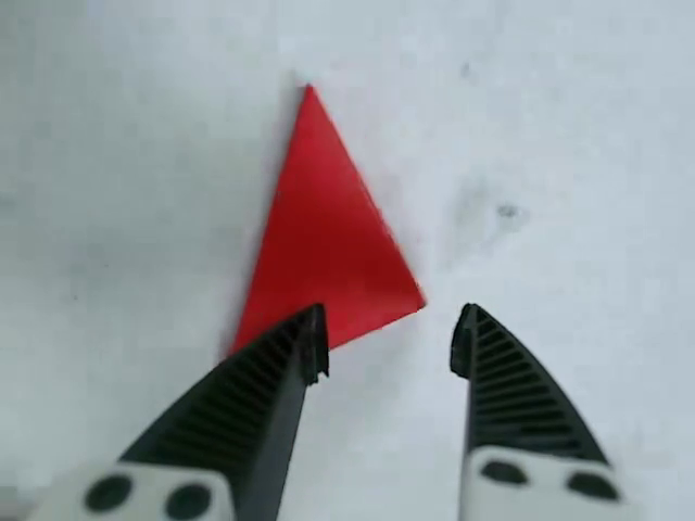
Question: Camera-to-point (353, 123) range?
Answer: ~13.0 cm

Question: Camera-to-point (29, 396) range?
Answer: ~15.4 cm

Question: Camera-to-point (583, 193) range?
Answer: ~13.9 cm

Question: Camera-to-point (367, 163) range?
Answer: ~13.4 cm

